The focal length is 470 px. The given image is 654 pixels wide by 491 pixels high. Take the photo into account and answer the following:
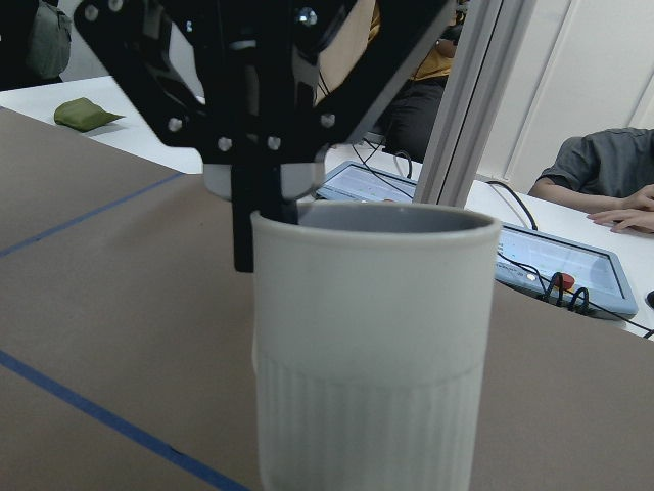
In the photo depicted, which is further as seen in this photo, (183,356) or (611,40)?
(611,40)

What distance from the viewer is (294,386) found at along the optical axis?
160mm

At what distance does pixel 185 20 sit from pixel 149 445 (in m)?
0.302

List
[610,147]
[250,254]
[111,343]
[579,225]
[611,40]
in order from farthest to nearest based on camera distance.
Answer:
[611,40], [610,147], [579,225], [111,343], [250,254]

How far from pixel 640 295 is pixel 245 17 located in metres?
0.957

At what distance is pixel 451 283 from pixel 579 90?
2.405m

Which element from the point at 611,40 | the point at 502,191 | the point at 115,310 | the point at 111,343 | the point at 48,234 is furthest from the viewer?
the point at 611,40

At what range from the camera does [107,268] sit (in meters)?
0.517

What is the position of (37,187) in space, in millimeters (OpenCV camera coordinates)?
(-395, -76, 639)

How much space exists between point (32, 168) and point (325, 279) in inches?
27.57

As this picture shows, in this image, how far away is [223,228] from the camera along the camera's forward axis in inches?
24.87

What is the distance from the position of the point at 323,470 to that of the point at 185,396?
10.26 inches

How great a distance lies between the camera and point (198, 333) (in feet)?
1.488

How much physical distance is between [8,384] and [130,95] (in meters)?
0.315

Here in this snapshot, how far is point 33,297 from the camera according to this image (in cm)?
45.8

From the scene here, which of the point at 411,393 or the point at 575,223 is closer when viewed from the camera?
the point at 411,393

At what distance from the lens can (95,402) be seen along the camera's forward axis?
0.369 m

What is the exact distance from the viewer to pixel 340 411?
154 millimetres

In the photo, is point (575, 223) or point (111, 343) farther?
point (575, 223)

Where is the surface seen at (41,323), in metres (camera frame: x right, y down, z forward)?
(-0.262, 0.073, 0.430)

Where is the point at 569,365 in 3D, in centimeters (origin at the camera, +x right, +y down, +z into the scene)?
(25.8, 13.0, 50.5)

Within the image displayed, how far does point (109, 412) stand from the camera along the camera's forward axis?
1.192ft

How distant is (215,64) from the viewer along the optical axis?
0.527 feet
